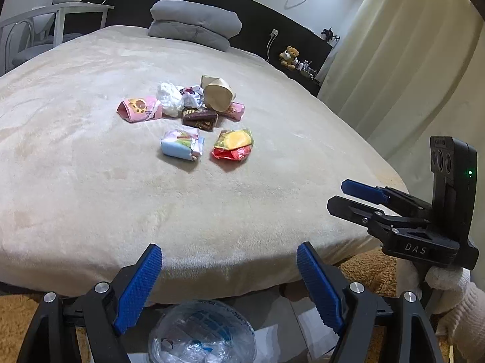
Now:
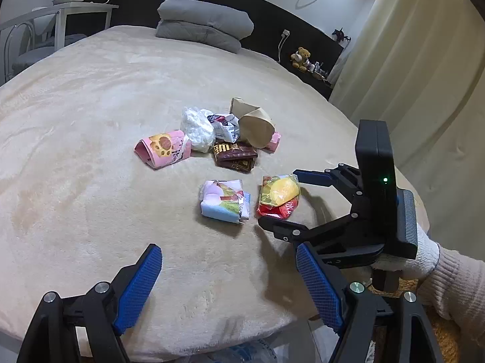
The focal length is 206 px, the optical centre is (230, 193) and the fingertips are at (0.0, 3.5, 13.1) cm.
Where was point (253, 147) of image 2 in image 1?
[215, 111]
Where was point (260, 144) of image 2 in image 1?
[222, 108]
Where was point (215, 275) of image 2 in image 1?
[168, 199]
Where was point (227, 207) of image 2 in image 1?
[181, 143]
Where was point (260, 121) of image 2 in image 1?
[221, 88]
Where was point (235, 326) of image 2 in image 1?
[183, 248]
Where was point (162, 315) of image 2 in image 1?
[117, 226]
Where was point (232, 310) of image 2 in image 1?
[180, 231]
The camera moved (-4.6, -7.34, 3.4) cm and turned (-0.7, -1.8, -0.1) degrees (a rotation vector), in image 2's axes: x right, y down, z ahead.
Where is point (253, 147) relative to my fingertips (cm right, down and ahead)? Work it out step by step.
Match in image 1: (215, 111)
Lens distortion: too large to triangulate
Depth ≈ 28.3 cm
Right of the camera ≈ 3.1 cm
Down from the camera ≈ -6.5 cm
From the fingertips = (right, down, depth) − fingertips = (3.1, -6.5, 28.3) − (0.0, 3.5, 13.1) = (3.1, -10.0, 15.2) cm
Between the fingers? no
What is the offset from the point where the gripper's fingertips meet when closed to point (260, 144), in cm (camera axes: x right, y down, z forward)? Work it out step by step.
Match in image 1: (222, 108)
Lens distortion: too large to triangulate
Depth ≈ 27.6 cm
Right of the camera ≈ 4.1 cm
Down from the camera ≈ -6.8 cm
From the fingertips = (right, down, depth) − fingertips = (4.1, -6.8, 27.6) − (0.0, 3.5, 13.1) = (4.1, -10.3, 14.5) cm
Between the fingers? no
